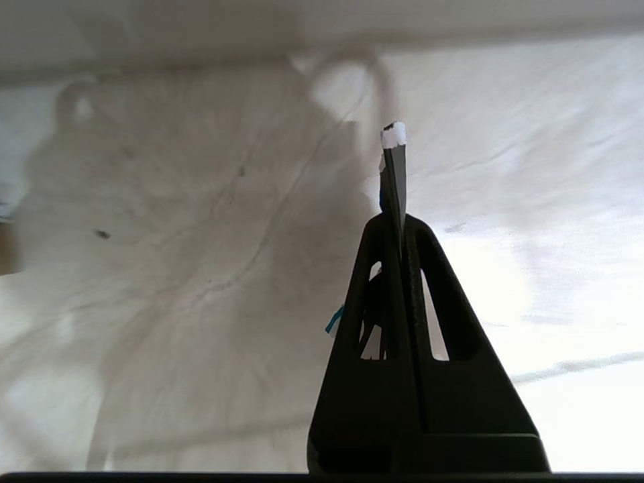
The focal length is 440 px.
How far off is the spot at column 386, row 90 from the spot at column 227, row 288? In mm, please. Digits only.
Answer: 88
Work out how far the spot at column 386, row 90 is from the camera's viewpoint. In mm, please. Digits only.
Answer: 152
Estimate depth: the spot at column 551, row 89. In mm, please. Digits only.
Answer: 158
